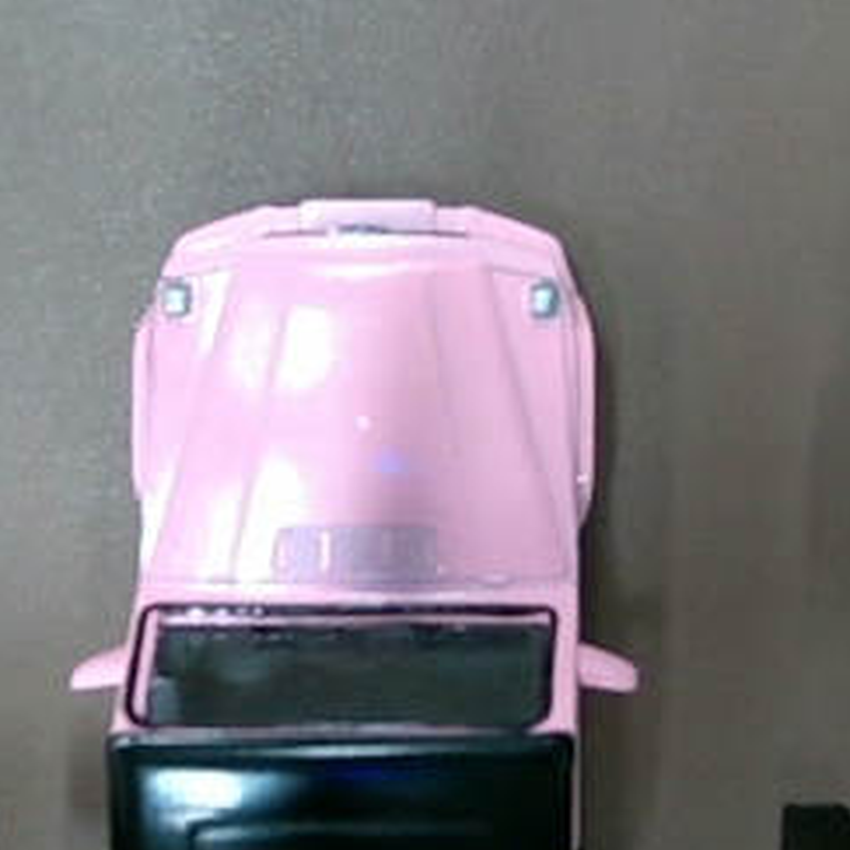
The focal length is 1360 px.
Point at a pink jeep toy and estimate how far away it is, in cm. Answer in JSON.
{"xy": [351, 673], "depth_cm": 13.3}
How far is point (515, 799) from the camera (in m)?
0.128
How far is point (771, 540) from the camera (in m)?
0.164
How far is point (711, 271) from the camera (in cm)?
16.2
